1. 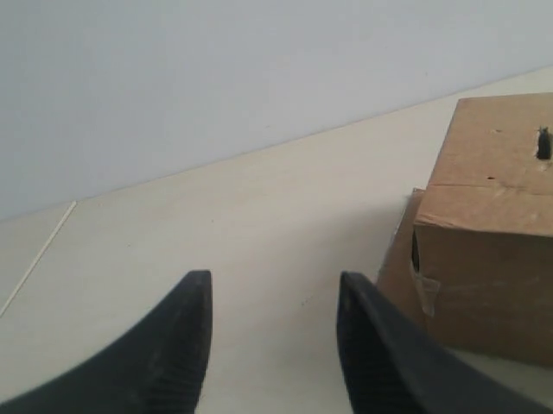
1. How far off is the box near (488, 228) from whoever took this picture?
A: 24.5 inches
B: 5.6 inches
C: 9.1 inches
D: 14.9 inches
C: 9.1 inches
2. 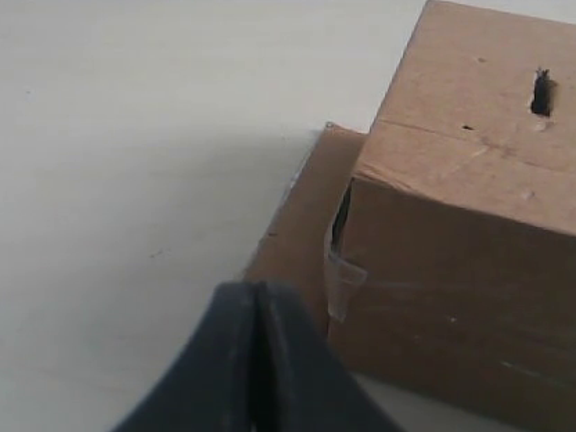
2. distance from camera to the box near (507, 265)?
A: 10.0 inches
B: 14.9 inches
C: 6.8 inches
A: 10.0 inches
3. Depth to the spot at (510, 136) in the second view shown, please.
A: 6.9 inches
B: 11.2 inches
B: 11.2 inches
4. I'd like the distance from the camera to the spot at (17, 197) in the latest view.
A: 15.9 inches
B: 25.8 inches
A: 15.9 inches
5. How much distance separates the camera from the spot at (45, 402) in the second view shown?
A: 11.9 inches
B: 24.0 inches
A: 11.9 inches
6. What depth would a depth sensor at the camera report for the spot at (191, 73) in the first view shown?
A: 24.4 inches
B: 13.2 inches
A: 24.4 inches
